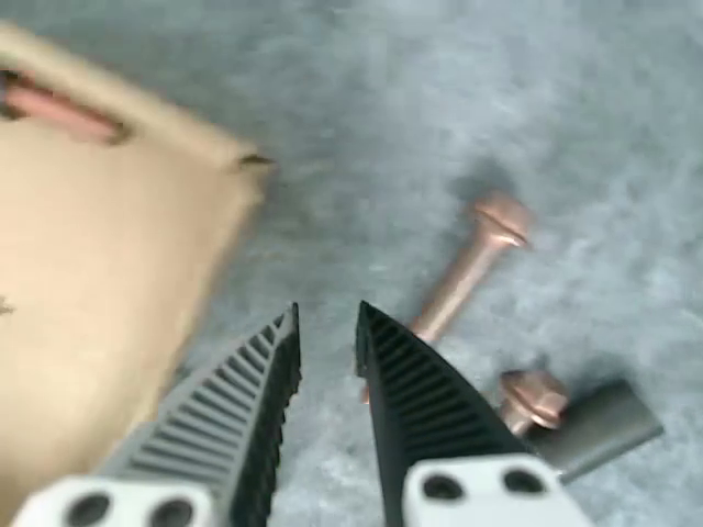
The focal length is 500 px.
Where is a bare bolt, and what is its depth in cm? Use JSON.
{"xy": [475, 265], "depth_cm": 14.4}
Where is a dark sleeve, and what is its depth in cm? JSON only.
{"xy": [577, 422], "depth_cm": 15.3}
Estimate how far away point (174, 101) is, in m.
0.148
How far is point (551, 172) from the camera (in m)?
0.145
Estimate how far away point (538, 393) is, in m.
0.148
